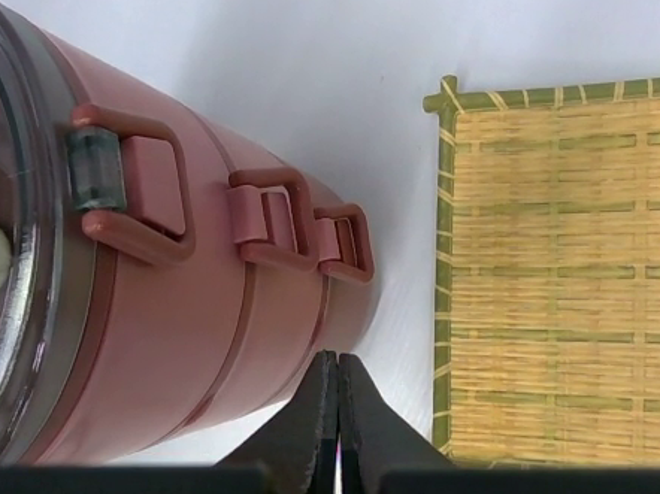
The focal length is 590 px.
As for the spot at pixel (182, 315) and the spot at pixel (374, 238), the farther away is the spot at pixel (374, 238).
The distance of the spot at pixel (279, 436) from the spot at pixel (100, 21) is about 44.4 cm.
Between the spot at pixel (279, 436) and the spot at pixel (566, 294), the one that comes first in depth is the spot at pixel (279, 436).
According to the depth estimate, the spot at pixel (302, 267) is 21.2 cm from the camera.
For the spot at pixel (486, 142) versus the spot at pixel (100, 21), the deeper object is the spot at pixel (100, 21).
